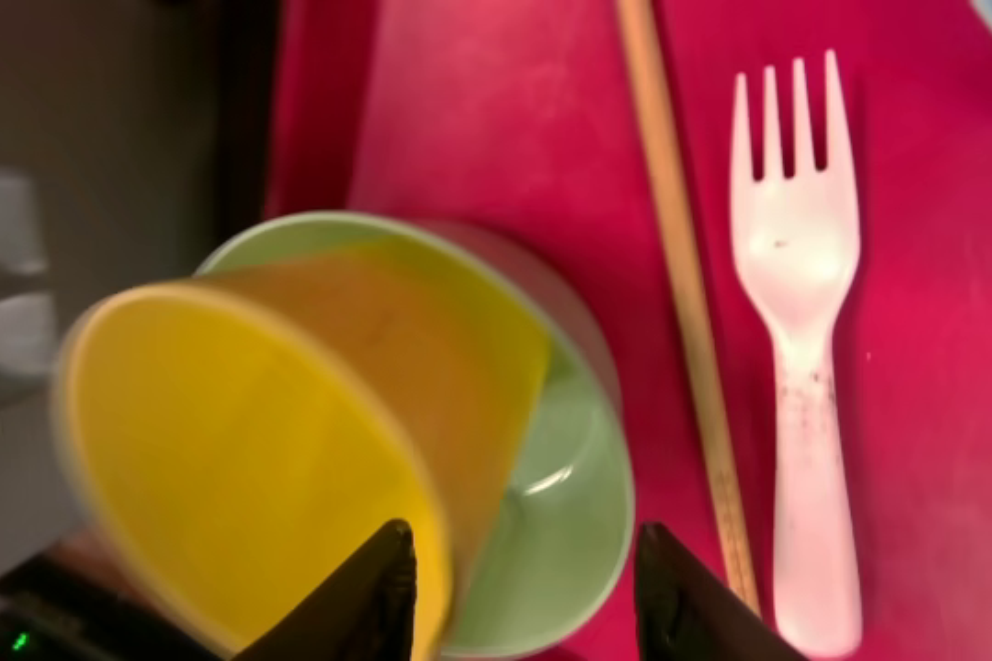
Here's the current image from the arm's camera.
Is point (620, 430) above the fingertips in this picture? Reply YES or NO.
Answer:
YES.
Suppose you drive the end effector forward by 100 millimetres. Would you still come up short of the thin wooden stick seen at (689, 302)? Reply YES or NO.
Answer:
NO.
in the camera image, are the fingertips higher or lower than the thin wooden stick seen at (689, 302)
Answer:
Lower.
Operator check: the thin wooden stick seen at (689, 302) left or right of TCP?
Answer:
Right.
